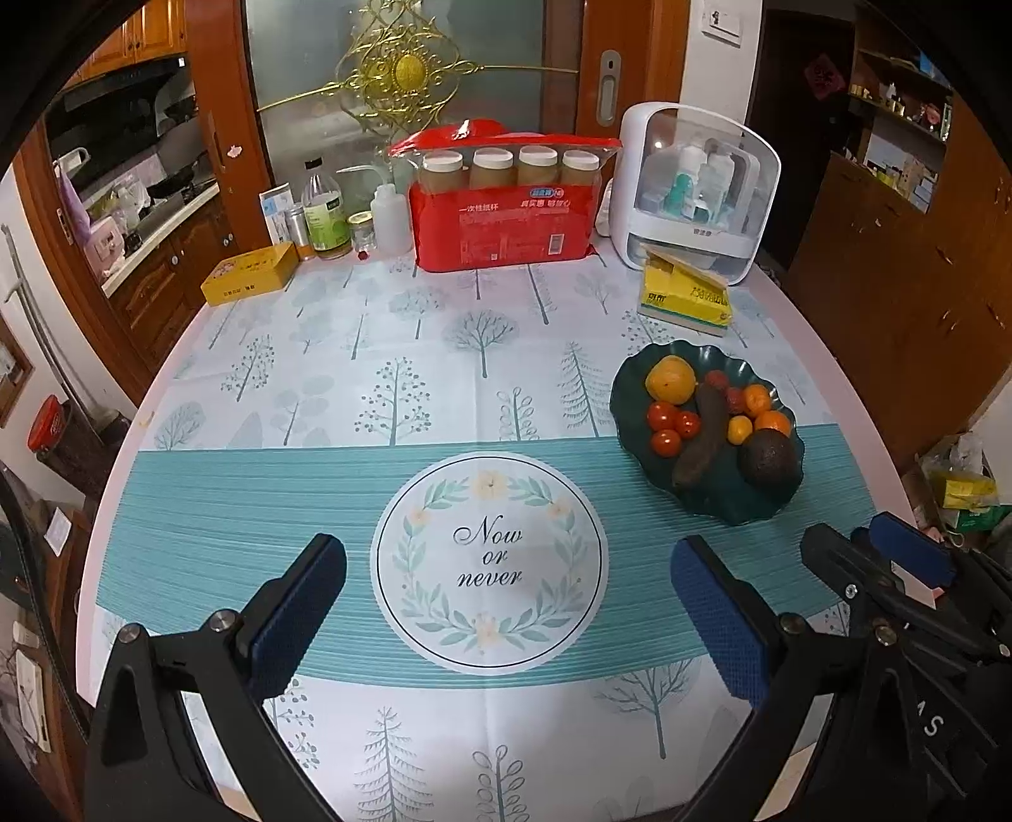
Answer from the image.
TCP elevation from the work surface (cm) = 18.9
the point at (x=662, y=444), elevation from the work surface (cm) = 2.2
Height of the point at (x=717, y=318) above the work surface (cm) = 3.3
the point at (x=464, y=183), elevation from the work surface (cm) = 14.9
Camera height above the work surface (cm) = 31.5
